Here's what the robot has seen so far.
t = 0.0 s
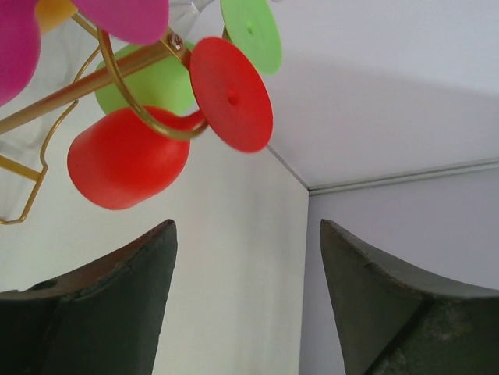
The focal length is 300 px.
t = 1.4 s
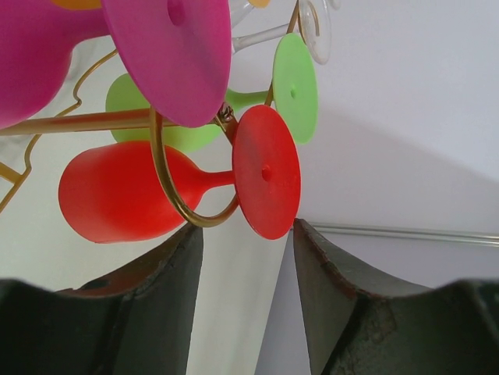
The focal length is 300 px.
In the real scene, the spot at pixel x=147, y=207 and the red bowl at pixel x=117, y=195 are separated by 0.9 inches, point to point.
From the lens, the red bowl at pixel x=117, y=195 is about 8.0 inches away.
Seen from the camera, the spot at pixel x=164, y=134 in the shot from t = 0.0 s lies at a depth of 5.6 inches.
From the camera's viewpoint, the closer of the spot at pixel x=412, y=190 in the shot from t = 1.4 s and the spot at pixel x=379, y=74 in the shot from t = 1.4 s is the spot at pixel x=379, y=74 in the shot from t = 1.4 s.
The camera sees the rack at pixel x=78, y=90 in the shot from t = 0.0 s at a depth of 7.7 inches.
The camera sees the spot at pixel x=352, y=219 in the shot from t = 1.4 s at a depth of 40.4 inches.
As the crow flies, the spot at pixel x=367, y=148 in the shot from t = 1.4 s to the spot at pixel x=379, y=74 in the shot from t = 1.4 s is 8.3 inches.
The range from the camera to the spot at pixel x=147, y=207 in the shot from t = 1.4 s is 8.1 inches.
